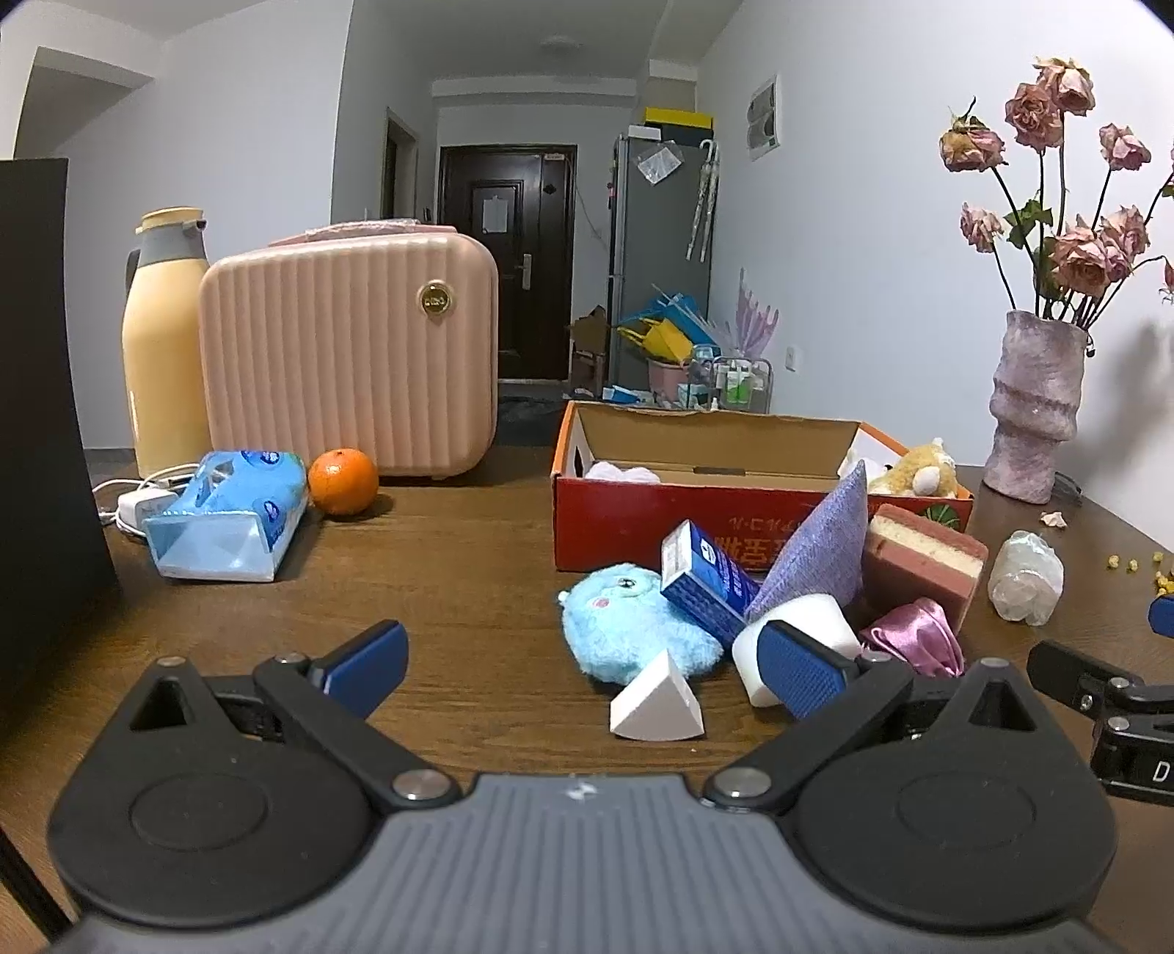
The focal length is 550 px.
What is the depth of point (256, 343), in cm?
44.5
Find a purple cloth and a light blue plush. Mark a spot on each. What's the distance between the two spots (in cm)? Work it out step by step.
Purple cloth: at (821, 555), depth ≈ 24.3 cm
Light blue plush: at (617, 617), depth ≈ 27.3 cm
Difference across the image ≈ 10.2 cm
Depth difference = 27.3 - 24.3 = 3.0 cm
Total distance = sqrt(difference across the image^2 + depth difference^2) = sqrt(10.2^2 + 3.0^2) = 10.6 cm
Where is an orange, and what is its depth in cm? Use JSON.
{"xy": [344, 478], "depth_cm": 43.0}
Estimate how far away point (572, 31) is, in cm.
272.0
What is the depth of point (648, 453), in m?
0.58
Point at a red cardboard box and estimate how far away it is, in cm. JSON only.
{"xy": [743, 492], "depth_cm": 35.3}
